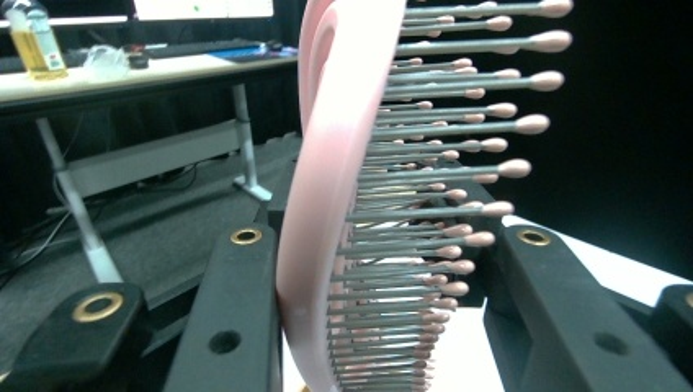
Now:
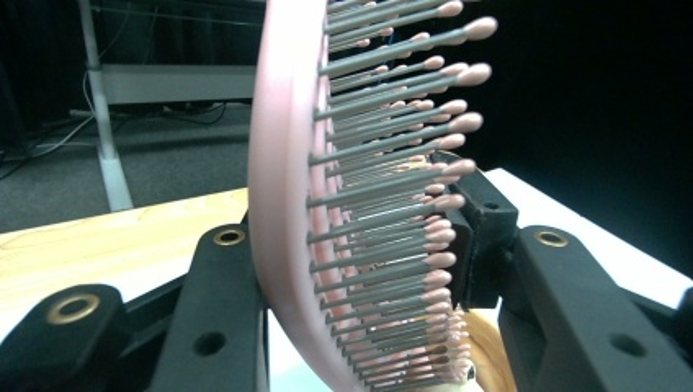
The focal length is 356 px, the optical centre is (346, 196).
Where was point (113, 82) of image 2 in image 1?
[83, 176]
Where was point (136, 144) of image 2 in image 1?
[118, 226]
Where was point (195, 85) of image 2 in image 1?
[161, 158]
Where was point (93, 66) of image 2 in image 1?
[60, 167]
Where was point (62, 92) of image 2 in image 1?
[36, 196]
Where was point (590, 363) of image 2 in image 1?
on the gripper
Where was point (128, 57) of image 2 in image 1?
[92, 148]
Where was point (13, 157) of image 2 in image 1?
[1, 271]
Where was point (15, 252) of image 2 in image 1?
out of view
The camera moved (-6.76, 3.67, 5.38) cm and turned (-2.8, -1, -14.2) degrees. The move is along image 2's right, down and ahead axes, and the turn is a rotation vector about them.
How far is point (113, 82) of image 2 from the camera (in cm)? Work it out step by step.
Same point in image 1: (83, 176)
Lens distortion: small
Corrected for the turn = (83, 176) rotated by (2.8, 1, 14.2) degrees = (105, 96)
Shift in y = 96 - 82 = 14 px
Pixels from centre = 96 - 196 = -100 px
Depth = (focal length * move down - pixels from centre * move ahead) / shift = (356 * 3.67 - (-100) * 5.38) / 14 = (1306.52 - (-538)) / 14 = 1844.52 / 14 = 131.8 cm
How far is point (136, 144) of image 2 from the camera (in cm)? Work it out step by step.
Same point in image 1: (118, 226)
Lens distortion: small
Corrected for the turn = (118, 226) rotated by (2.8, 1, 14.2) degrees = (128, 153)
Shift in y = 153 - 144 = 9 px, too small to triangulate
Depth ≈ 157.4 cm
